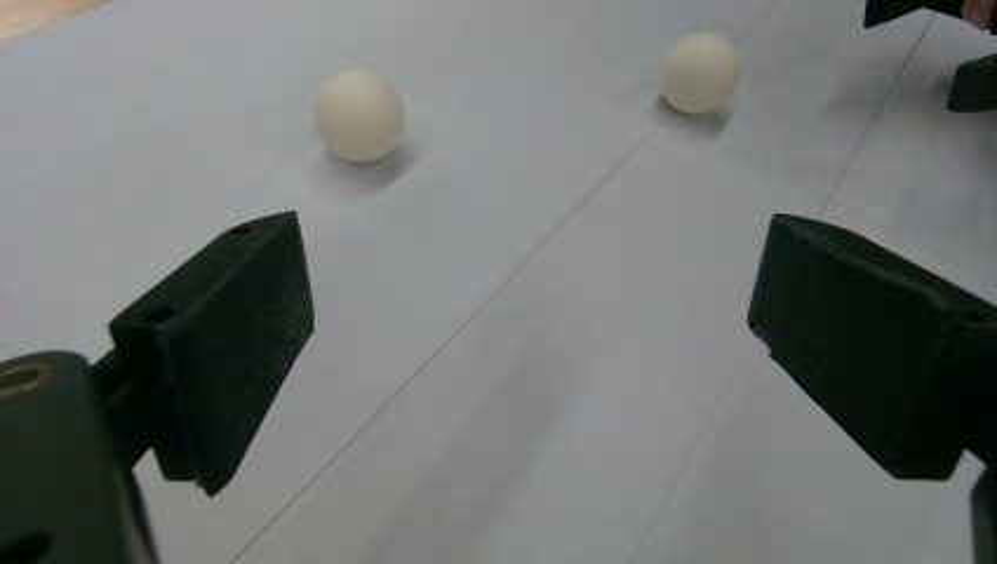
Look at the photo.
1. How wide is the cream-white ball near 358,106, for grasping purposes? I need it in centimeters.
I'd estimate 3.7 cm.
